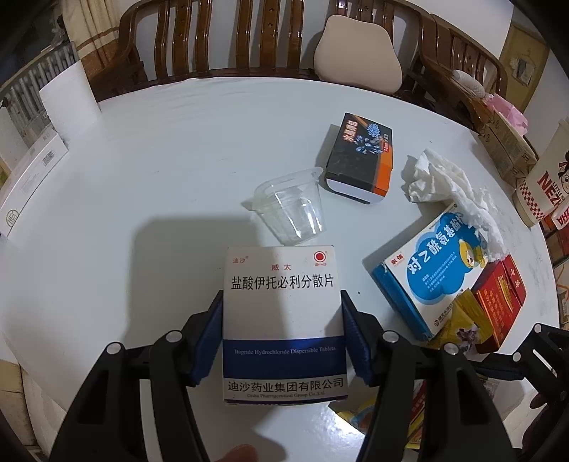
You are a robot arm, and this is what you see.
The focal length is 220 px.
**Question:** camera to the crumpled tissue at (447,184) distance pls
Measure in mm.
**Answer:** Somewhere near 135 millimetres.

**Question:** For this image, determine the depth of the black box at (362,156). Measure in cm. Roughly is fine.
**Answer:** Around 15 centimetres.

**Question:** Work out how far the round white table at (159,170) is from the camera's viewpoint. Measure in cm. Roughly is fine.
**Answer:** Around 17 centimetres.

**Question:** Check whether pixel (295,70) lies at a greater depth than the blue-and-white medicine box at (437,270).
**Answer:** yep

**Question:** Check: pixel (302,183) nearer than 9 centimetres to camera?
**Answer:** nope

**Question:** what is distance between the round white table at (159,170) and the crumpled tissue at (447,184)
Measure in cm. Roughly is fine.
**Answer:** Somewhere around 25 centimetres.

